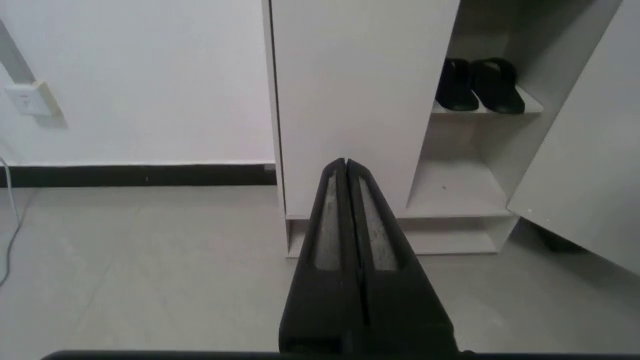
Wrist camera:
Question: pixel (425, 210) further from lens than pixel (602, 82)
Return a boolean.
Answer: True

Question: pixel (23, 172) further from lens than pixel (519, 134)
Return a boolean.
Answer: True

Question: pixel (605, 325) further from lens than pixel (302, 157)
Return a boolean.
Answer: True

Question: What's the distance to pixel (461, 266) from the camera position? Give it in mm. Digits only.
Answer: 741

Question: Pixel (23, 172) from pixel (519, 134), distance? Give it in mm. Digits only.
Answer: 1183

Question: how far between pixel (461, 266) and pixel (605, 325)
Give it in mm. Digits only.
Answer: 286

